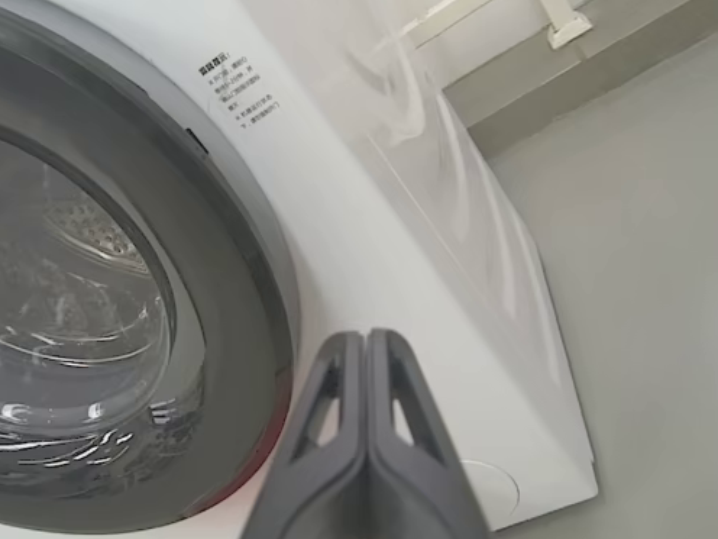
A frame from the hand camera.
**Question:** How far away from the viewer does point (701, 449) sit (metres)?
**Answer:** approximately 0.633 m

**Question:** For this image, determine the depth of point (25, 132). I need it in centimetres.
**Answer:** approximately 43.3 cm

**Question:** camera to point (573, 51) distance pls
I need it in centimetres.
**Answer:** approximately 126.7 cm

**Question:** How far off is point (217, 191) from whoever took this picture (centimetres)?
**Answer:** approximately 43.0 cm

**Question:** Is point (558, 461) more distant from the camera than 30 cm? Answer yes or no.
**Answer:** yes

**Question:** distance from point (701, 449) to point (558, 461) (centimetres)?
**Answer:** approximately 14.0 cm

